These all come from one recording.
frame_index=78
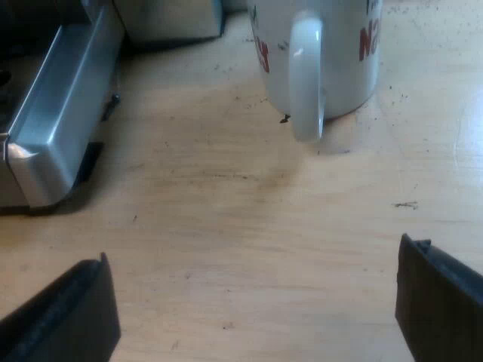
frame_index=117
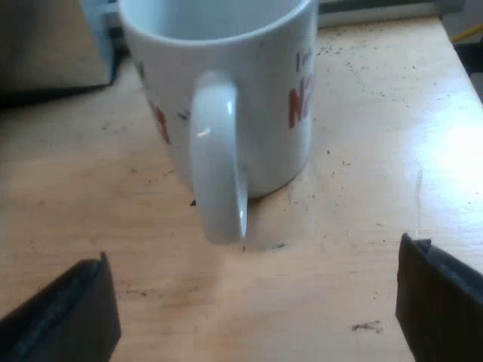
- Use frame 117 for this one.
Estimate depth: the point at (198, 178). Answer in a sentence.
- It's 16.7 cm away.
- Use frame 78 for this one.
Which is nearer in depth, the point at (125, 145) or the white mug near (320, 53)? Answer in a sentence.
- The white mug near (320, 53) is closest.
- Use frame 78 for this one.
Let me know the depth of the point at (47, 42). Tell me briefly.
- Maybe 32.9 cm.
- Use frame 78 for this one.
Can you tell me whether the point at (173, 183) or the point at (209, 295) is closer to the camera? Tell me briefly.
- the point at (209, 295)
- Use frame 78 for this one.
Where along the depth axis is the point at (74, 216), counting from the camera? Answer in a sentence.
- It's about 30.6 cm away.
